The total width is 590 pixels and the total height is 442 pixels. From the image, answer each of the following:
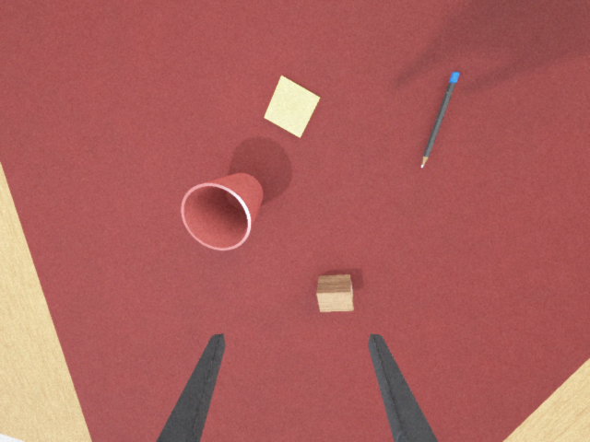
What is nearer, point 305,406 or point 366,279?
point 366,279

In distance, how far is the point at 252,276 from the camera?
0.422 meters

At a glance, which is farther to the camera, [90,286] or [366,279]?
[90,286]

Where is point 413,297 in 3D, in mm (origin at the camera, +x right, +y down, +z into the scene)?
(174, 113, 387)

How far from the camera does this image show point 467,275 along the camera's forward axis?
14.08 inches

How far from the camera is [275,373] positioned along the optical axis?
0.514m

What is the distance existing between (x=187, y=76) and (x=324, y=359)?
486 mm

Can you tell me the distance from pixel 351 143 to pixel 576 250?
0.993 feet

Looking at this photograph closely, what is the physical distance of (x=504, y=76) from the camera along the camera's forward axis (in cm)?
26.1

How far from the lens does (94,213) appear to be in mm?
423

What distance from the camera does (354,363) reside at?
18.30 inches

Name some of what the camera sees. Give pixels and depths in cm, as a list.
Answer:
- cup (222, 210): 35.1 cm
- tile (291, 106): 30.2 cm
- block (335, 293): 35.7 cm
- pencil (440, 115): 27.9 cm

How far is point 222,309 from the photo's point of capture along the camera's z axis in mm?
465

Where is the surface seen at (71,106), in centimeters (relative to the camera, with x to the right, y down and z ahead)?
(-30.0, -15.4, 35.3)

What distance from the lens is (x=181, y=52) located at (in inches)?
11.90

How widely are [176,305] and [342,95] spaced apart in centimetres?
44.1

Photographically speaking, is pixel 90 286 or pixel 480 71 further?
pixel 90 286

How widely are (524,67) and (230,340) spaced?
1.842 ft
